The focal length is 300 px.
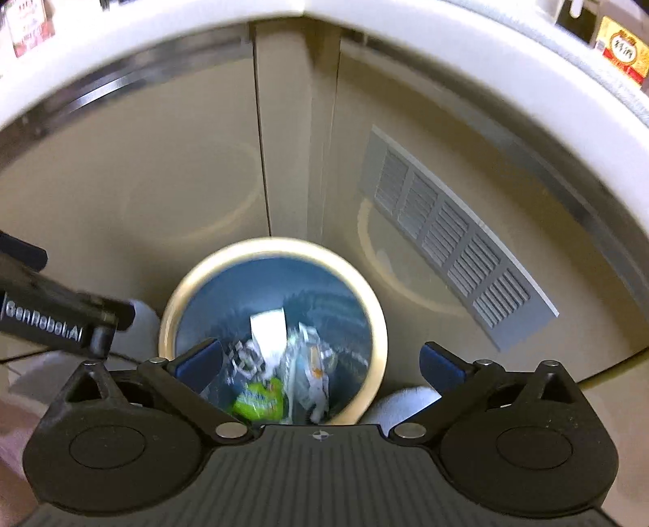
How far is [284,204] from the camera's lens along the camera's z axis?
47.3cm

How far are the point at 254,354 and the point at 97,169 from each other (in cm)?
41.0

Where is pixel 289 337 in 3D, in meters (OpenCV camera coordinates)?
(-0.064, 0.130, 0.582)

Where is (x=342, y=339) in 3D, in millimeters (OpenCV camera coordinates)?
(36, 127, 554)

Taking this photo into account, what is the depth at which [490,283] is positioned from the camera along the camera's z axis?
9.46 inches

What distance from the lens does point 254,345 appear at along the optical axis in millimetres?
549

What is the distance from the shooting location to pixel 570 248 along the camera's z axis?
0.502ft

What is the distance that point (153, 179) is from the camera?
0.974ft

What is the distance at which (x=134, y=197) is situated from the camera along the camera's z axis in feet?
0.972

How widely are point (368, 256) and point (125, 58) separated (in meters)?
0.373

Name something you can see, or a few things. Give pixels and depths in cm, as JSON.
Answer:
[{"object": "green wrapper", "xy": [260, 401], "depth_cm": 49.6}, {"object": "grey vent grille", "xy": [454, 243], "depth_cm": 26.1}]

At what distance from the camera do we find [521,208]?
180mm

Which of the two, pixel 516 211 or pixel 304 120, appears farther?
pixel 304 120

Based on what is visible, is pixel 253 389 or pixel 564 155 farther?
pixel 253 389

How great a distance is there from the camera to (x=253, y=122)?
0.321 metres

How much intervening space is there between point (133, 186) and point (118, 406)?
309 millimetres

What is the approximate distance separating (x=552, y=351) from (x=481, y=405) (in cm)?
20.7

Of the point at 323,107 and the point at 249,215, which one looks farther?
the point at 249,215
